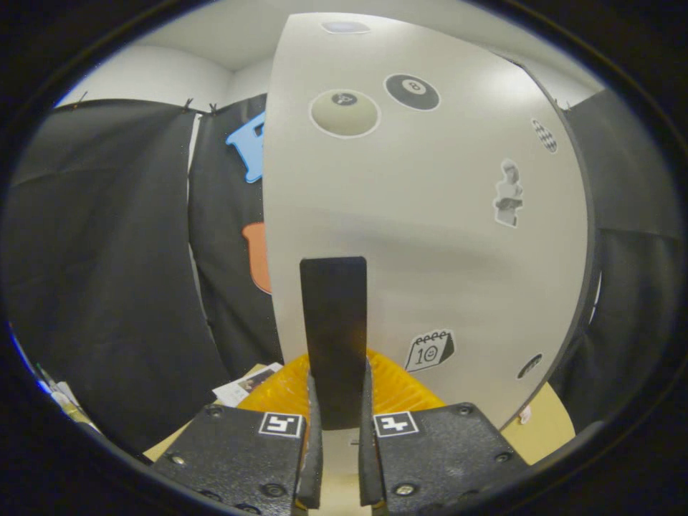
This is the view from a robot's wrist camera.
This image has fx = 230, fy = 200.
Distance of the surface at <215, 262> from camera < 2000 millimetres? Yep.
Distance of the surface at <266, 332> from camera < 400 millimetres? Nope.
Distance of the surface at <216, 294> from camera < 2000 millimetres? Yep.
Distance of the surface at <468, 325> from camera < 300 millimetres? Yep.
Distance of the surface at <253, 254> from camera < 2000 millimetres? Yep.
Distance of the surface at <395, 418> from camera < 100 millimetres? Yep.
